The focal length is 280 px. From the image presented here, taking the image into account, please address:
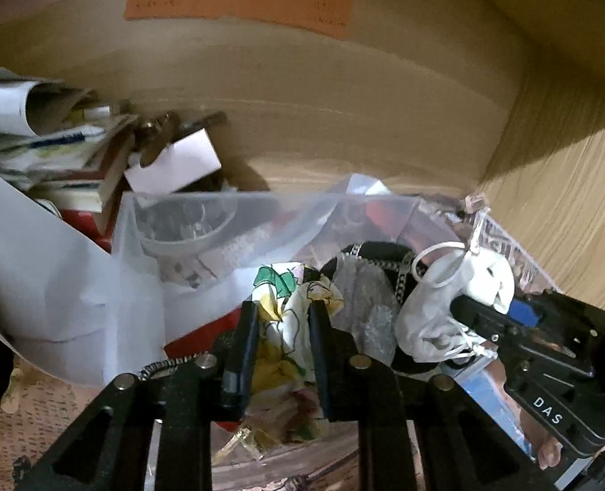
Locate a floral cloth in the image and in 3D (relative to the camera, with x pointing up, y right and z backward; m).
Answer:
(286, 309), at (-0.028, -0.007, -0.119)

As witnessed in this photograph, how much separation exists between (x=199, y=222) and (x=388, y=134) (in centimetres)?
24.2

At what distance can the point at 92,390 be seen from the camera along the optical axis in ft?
0.395

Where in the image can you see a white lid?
(4, 264)

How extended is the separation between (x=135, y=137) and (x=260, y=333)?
0.644ft

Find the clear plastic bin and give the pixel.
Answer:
[197,202]

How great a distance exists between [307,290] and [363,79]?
0.236m

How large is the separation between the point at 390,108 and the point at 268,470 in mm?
352

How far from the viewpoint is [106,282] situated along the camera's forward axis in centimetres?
16.4

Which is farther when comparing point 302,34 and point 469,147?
point 469,147

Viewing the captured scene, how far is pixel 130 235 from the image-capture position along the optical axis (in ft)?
0.451

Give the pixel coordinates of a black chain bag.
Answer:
(379,255)

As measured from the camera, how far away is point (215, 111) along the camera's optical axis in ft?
0.754

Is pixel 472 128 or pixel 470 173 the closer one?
pixel 472 128

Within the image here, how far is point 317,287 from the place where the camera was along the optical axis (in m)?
0.133

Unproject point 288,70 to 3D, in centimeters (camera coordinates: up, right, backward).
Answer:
(16.6, -1.1, -22.1)

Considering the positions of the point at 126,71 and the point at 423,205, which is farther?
the point at 423,205

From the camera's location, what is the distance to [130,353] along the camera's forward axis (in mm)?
97

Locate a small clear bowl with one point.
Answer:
(184, 224)

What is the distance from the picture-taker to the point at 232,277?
21.8cm

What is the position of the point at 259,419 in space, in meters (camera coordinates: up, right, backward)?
(-0.076, -0.018, -0.101)

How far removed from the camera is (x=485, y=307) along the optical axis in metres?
0.135
